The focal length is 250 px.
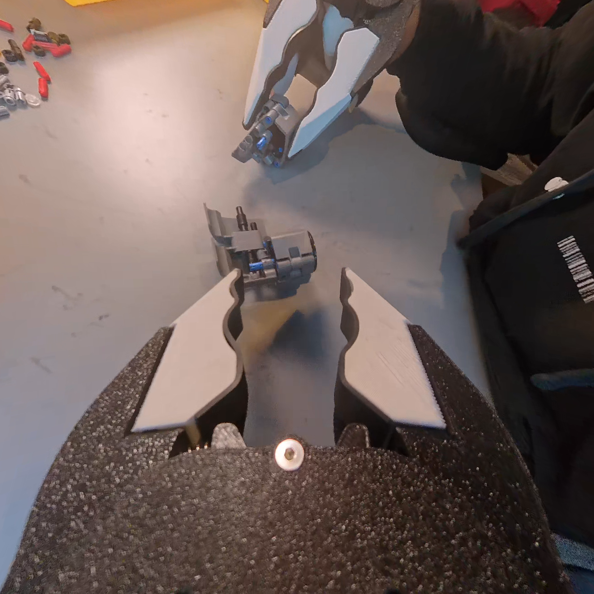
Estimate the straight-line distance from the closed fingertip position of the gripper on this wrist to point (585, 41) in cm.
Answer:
38.4

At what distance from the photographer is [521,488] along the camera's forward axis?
5.1cm

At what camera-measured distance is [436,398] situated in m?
0.068

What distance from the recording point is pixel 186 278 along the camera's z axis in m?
0.176

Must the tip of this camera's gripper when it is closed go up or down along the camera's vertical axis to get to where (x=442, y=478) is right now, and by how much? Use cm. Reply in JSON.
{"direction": "down", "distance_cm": 5.2}

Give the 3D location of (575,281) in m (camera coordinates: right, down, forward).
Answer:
(0.200, -0.011, 0.179)

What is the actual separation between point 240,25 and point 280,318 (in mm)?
361

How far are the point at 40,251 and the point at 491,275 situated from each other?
1.160 feet

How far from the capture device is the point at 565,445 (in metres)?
0.171

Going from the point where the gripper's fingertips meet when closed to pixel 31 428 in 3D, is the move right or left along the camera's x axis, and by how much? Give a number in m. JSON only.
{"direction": "left", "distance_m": 0.135}

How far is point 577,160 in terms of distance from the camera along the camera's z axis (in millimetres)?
203

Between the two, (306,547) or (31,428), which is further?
(31,428)

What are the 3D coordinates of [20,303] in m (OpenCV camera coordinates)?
(-0.159, 0.004, 0.143)

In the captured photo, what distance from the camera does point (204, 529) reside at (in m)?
0.042

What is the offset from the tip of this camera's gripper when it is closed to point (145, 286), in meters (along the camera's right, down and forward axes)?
(-0.101, 0.008, 0.014)

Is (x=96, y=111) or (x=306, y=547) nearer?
(x=306, y=547)

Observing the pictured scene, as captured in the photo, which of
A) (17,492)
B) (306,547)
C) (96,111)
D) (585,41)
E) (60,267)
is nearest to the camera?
(306,547)

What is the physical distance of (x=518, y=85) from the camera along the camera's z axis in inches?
11.15

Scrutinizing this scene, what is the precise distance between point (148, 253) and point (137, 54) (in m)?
0.211

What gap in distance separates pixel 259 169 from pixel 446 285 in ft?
0.701

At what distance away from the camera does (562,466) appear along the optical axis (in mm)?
172

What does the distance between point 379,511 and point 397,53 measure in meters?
0.360

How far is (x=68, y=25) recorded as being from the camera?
22.1 cm

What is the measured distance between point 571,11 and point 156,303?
4.479ft

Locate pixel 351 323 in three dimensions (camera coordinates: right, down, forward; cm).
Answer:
(2.3, 1.1, 10.4)

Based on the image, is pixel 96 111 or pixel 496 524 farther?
pixel 96 111

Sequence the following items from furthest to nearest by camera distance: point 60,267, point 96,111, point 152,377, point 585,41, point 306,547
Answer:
point 585,41
point 96,111
point 60,267
point 152,377
point 306,547
